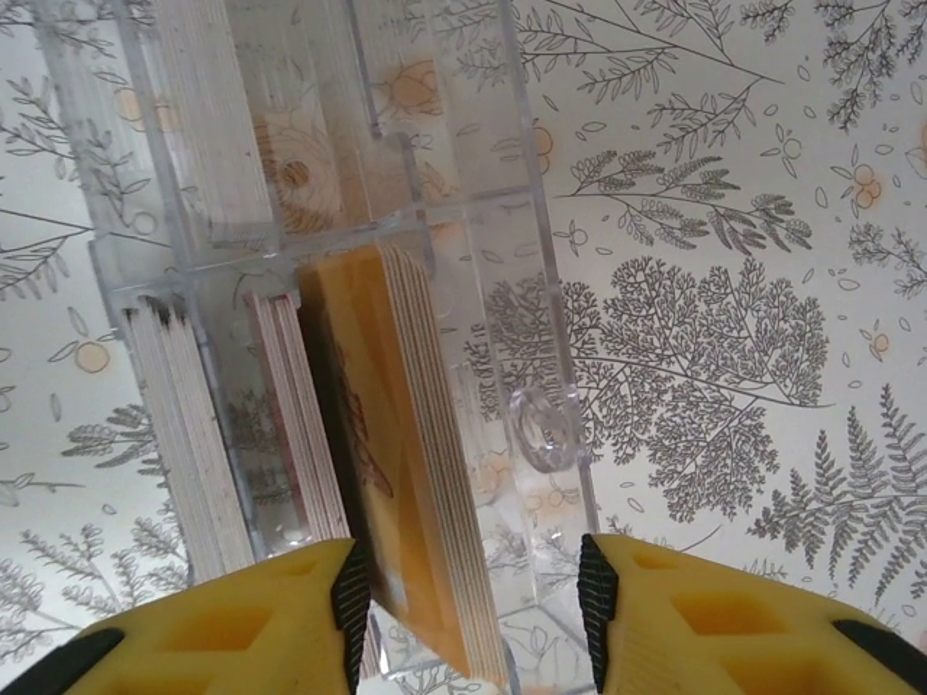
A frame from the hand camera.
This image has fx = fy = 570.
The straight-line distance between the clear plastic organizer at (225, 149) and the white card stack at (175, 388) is 0.087m.
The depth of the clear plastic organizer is 0.176m.
